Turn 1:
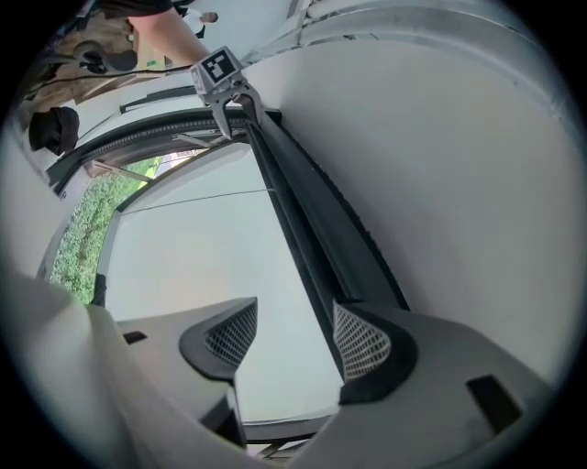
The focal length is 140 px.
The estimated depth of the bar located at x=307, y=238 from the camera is 18.0 cm.
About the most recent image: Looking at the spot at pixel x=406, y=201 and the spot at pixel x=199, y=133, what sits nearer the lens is the spot at pixel x=406, y=201.
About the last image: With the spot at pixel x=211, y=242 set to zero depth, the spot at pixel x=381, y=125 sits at -14.9 cm.
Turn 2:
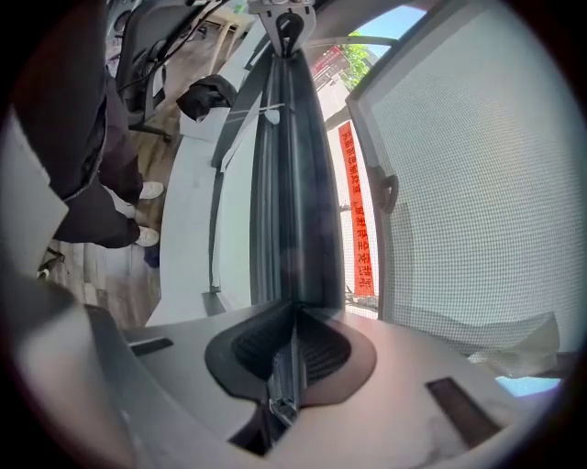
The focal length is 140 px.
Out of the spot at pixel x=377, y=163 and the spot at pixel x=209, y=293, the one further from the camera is the spot at pixel x=209, y=293.
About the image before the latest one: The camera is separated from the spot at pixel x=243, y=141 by 44.7 cm.
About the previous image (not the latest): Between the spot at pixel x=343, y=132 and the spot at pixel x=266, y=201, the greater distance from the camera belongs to the spot at pixel x=266, y=201.
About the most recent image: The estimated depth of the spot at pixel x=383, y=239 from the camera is 31.7 cm.
